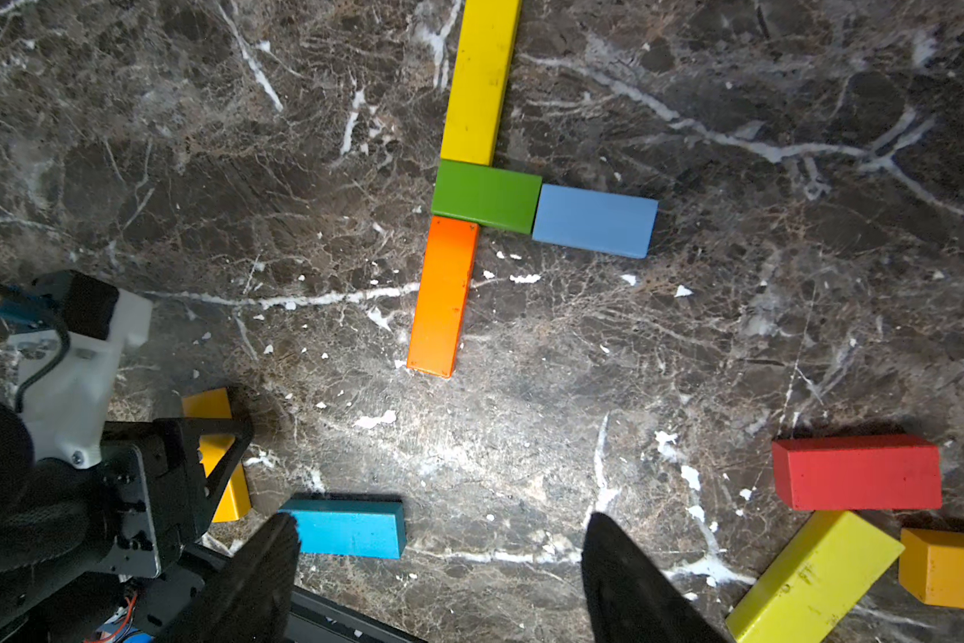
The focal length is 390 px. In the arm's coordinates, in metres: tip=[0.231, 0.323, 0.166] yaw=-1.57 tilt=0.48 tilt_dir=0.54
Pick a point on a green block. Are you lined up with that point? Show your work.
Green block: at (490, 197)
Where the gripper would land: (502, 376)
Gap right in the picture ≈ -0.007 m
Gap up in the picture ≈ 0.099 m
Picture right, in the arm's axes = (cos(yaw), sin(yaw)) = (cos(-1.57), sin(-1.57)) = (0.001, -1.000)
Picture up, in the arm's axes = (-sin(yaw), cos(yaw)) = (1.000, 0.001)
Move = gap right · picture right + gap up · picture up = -0.007 · (0.001, -1.000) + 0.099 · (1.000, 0.001) = (0.099, 0.007) m
Goal = tip + move = (0.231, 0.323) + (0.099, 0.007) = (0.330, 0.330) m
Distance to move = √(0.099² + 0.007²) = 0.099 m
Lined up (within 0.02 m)? 0.099 ≥ 0.02, so no
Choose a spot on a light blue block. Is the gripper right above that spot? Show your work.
Light blue block: at (593, 220)
Where the gripper would land: (502, 376)
Gap right in the picture ≈ 0.049 m
Gap up in the picture ≈ 0.086 m
Picture right, in the arm's axes = (cos(yaw), sin(yaw)) = (cos(-1.57), sin(-1.57)) = (0.001, -1.000)
Picture up, in the arm's axes = (-sin(yaw), cos(yaw)) = (1.000, 0.001)
Move = gap right · picture right + gap up · picture up = 0.049 · (0.001, -1.000) + 0.086 · (1.000, 0.001) = (0.086, -0.049) m
Goal = tip + move = (0.231, 0.323) + (0.086, -0.049) = (0.317, 0.274) m
Distance to move = √(0.086² + (-0.049)²) = 0.099 m
Lined up (within 0.02 m)? 0.099 ≥ 0.02, so no
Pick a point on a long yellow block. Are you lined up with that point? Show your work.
Long yellow block: at (836, 557)
Where the gripper would land: (502, 376)
Gap right in the picture ≈ 0.172 m
Gap up in the picture ≈ -0.075 m
Picture right, in the arm's axes = (cos(yaw), sin(yaw)) = (cos(-1.57), sin(-1.57)) = (0.001, -1.000)
Picture up, in the arm's axes = (-sin(yaw), cos(yaw)) = (1.000, 0.001)
Move = gap right · picture right + gap up · picture up = 0.172 · (0.001, -1.000) + (-0.075) · (1.000, 0.001) = (-0.075, -0.172) m
Goal = tip + move = (0.231, 0.323) + (-0.075, -0.172) = (0.156, 0.151) m
Distance to move = √((-0.075)² + (-0.172)²) = 0.188 m
Lined up (within 0.02 m)? 0.188 ≥ 0.02, so no
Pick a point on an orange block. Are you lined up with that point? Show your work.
Orange block: at (451, 242)
Where the gripper would land: (502, 376)
Gap right in the picture ≈ -0.029 m
Gap up in the picture ≈ 0.076 m
Picture right, in the arm's axes = (cos(yaw), sin(yaw)) = (cos(-1.57), sin(-1.57)) = (0.001, -1.000)
Picture up, in the arm's axes = (-sin(yaw), cos(yaw)) = (1.000, 0.001)
Move = gap right · picture right + gap up · picture up = -0.029 · (0.001, -1.000) + 0.076 · (1.000, 0.001) = (0.076, 0.029) m
Goal = tip + move = (0.231, 0.323) + (0.076, 0.029) = (0.307, 0.352) m
Distance to move = √(0.076² + 0.029²) = 0.081 m
Lined up (within 0.02 m)? 0.081 ≥ 0.02, so no
